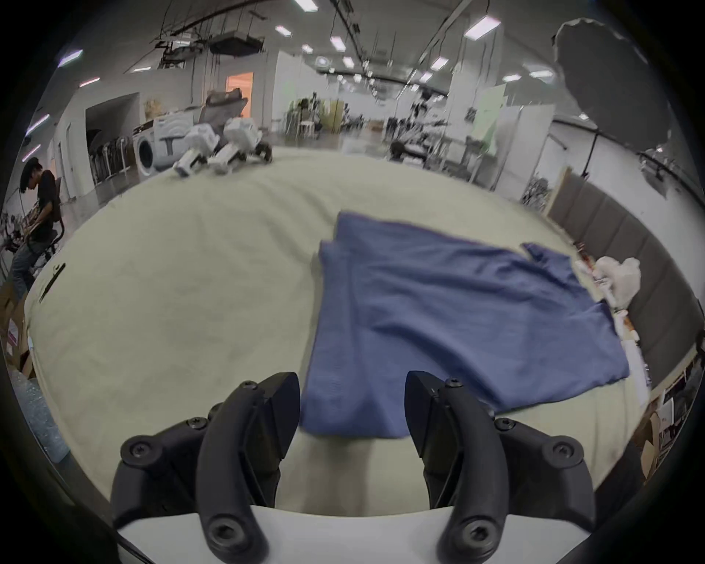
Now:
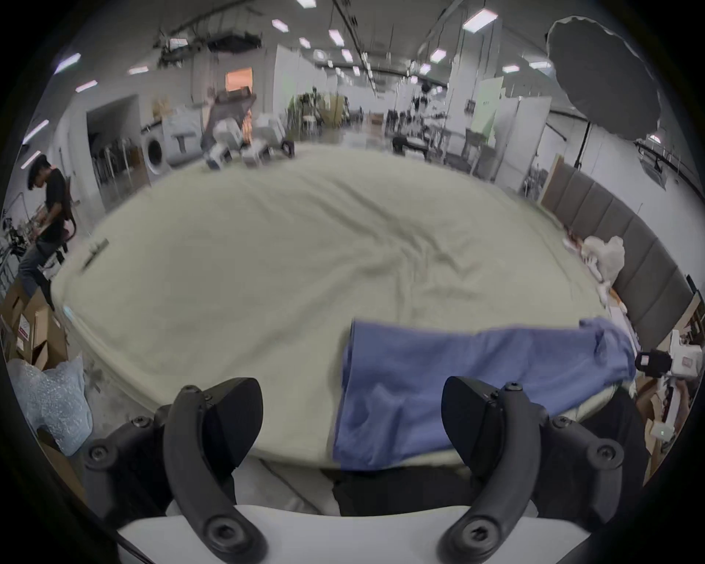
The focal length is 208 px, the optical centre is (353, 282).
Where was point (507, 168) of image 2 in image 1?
[508, 176]
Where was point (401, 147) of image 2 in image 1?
[400, 153]
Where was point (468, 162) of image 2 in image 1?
[468, 169]
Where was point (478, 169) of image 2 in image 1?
[479, 177]
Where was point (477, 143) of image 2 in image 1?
[478, 150]
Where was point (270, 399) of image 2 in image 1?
out of view
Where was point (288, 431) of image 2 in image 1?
out of view
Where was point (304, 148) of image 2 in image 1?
[285, 153]
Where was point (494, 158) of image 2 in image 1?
[495, 167]
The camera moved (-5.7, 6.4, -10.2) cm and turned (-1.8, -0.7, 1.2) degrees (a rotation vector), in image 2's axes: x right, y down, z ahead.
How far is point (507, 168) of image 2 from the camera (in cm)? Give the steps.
In image 1: (508, 176)
Lens distortion: too large to triangulate
Depth by eye ≈ 236.0 cm
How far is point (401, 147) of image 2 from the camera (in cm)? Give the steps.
In image 1: (400, 153)
Lens distortion: too large to triangulate
Depth by eye ≈ 331.0 cm
